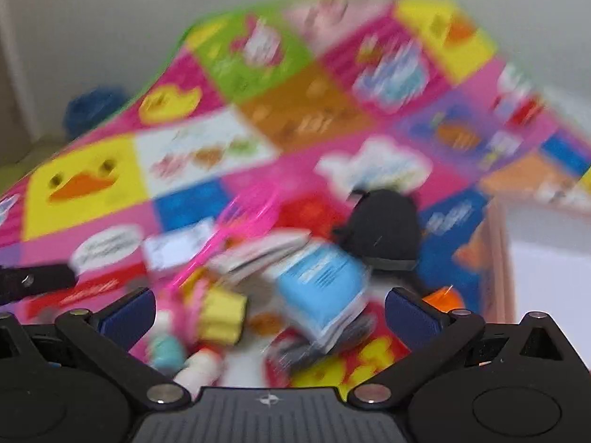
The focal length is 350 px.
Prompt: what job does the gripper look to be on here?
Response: picking items from a pile

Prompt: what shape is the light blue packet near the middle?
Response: roughly rectangular

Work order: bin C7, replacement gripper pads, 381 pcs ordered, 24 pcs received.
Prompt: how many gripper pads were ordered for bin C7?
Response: The order was for 381 pcs.

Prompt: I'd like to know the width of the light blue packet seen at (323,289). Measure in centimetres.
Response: Approximately 7.4 centimetres.

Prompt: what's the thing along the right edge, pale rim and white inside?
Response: It looks like an open box or bin with a white interior.

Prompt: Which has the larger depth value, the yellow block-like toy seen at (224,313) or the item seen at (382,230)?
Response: The item seen at (382,230).

